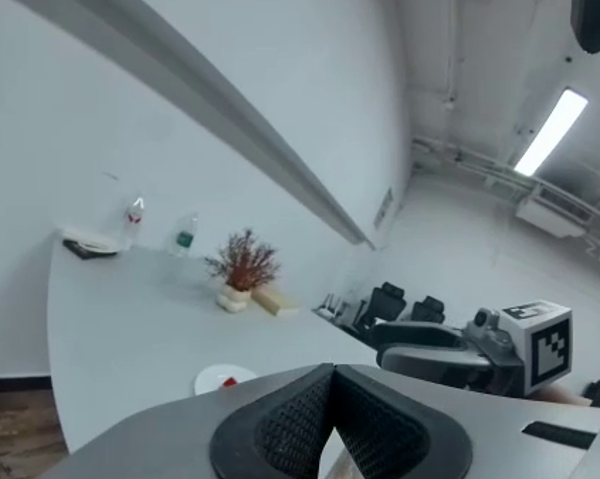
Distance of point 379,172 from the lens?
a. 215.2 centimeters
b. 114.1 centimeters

a.

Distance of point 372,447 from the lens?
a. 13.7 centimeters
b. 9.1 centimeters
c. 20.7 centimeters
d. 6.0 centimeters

d.

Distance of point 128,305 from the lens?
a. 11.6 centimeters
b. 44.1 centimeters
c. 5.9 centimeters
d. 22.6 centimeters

b.

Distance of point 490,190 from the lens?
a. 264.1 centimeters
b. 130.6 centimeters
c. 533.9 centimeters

a.

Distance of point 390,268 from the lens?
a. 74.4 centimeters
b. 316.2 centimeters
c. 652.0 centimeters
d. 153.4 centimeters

b.

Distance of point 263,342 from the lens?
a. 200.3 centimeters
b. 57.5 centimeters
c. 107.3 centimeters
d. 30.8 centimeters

b.

